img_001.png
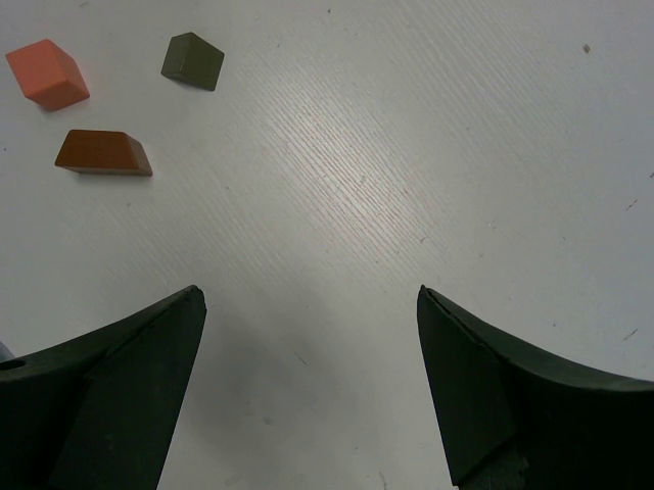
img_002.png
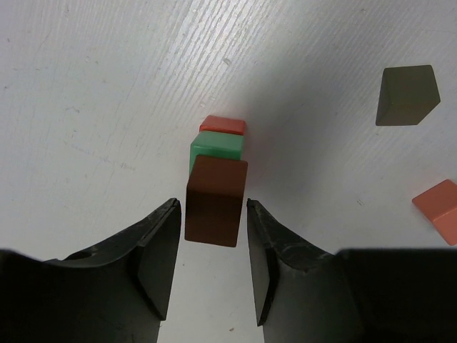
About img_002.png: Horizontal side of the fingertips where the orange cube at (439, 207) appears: right
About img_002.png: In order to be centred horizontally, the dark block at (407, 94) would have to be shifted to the left.
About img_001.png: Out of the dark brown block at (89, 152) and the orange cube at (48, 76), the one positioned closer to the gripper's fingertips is the dark brown block.
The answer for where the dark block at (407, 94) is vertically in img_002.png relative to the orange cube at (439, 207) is up.
